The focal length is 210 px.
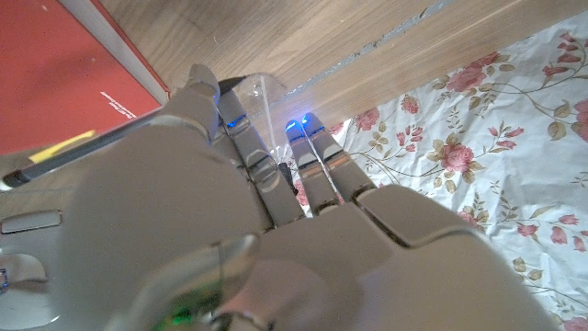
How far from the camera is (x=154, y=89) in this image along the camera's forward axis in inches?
8.46

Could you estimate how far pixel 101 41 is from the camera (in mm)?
143

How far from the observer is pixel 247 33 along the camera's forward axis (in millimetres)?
212

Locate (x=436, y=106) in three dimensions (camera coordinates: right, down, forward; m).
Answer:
(0.325, -0.130, 0.454)

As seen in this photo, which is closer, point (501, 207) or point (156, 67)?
point (156, 67)

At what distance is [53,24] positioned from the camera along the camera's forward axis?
0.400 ft

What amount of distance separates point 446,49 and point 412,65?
5.2 cm

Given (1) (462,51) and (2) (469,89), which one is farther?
(2) (469,89)

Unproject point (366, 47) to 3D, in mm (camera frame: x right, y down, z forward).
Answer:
(106, -156, 285)

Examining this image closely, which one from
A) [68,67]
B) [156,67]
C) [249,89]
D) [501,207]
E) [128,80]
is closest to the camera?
[68,67]

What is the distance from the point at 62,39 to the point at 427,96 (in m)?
0.57

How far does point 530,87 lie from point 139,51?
0.61 meters

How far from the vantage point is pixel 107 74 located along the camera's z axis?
0.539ft

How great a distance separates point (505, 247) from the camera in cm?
37.9

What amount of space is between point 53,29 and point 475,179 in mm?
590

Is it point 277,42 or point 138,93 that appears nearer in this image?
point 138,93

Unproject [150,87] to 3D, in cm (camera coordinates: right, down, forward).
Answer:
(-13.8, -7.5, 20.3)

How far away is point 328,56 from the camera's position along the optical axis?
0.28 m

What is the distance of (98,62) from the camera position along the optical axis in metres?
0.15

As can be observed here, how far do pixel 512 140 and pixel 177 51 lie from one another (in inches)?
21.78

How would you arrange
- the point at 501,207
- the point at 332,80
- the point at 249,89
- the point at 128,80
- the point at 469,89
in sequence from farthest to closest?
the point at 469,89 → the point at 501,207 → the point at 332,80 → the point at 249,89 → the point at 128,80

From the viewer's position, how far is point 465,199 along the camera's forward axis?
41.7 centimetres

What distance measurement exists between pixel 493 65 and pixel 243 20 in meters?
0.50
